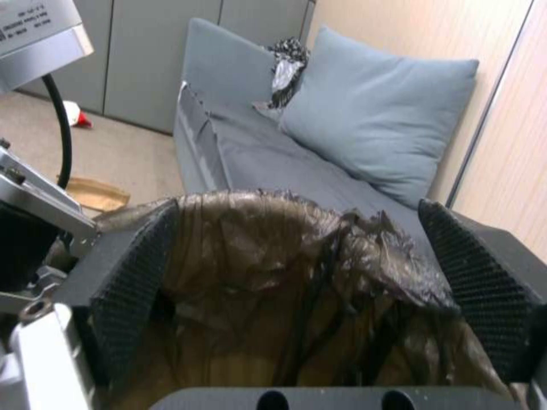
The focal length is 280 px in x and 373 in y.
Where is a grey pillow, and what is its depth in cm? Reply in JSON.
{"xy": [379, 113], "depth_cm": 97.7}
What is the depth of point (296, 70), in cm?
155.3
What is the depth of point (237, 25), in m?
1.66
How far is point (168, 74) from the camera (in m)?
1.62
